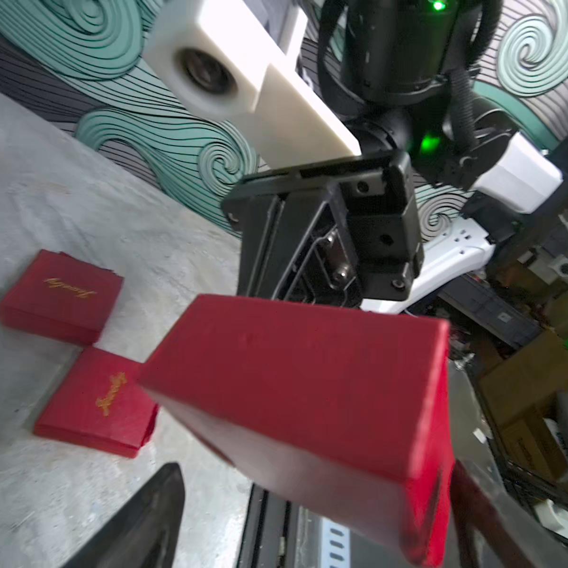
> The red box at pixel column 58, row 304 is where the green light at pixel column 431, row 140 has to end up. Which way does it move, left or right?
left
> The red box at pixel column 58, row 304 won't move. To reach it, does the green light go up or down in the image?
down
